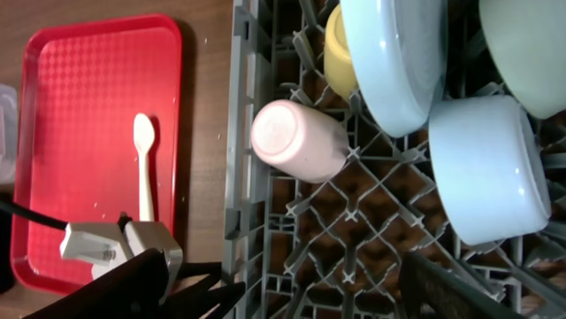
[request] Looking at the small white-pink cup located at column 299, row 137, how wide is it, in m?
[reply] 0.061 m
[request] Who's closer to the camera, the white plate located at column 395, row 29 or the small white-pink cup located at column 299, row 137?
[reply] the white plate
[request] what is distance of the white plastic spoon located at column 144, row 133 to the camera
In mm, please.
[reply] 397 mm
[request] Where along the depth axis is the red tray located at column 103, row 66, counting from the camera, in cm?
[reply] 43.4 cm
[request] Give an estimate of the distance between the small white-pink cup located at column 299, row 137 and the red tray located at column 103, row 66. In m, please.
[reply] 0.369 m
